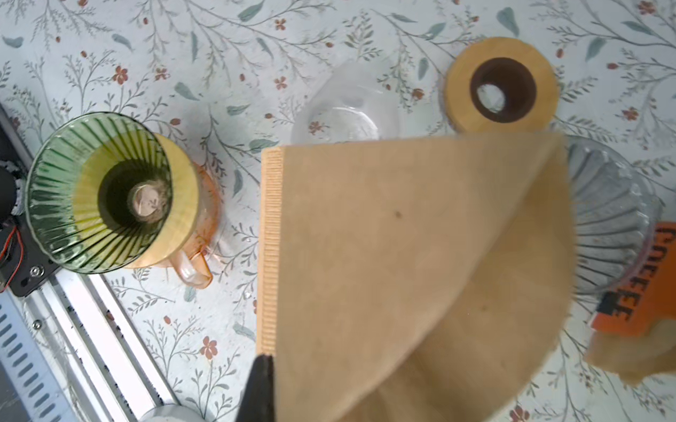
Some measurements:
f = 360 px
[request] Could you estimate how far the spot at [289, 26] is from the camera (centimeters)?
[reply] It's 37.1 centimeters away.
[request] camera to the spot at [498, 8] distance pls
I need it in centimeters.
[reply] I'd say 39.1 centimeters.
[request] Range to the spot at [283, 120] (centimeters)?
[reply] It's roughly 36.7 centimeters from the lens.
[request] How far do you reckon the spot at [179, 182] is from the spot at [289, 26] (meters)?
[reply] Estimated: 0.214 meters.
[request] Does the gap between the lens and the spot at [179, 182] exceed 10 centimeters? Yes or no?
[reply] yes
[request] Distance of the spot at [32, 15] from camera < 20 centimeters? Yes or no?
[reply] no
